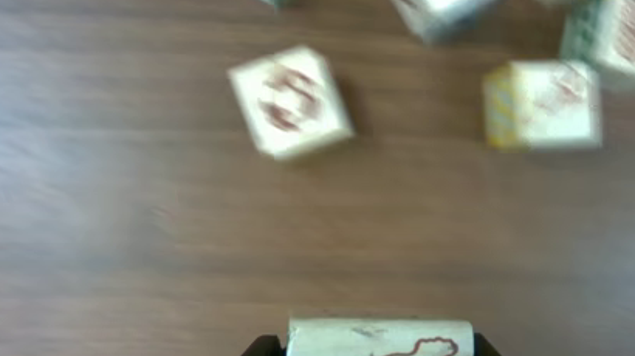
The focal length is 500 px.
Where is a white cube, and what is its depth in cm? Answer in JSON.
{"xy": [539, 93], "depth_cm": 18.6}
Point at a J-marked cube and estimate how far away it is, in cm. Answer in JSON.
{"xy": [291, 107], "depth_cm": 17.3}
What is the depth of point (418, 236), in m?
0.210
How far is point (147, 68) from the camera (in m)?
0.196
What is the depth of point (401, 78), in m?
0.210
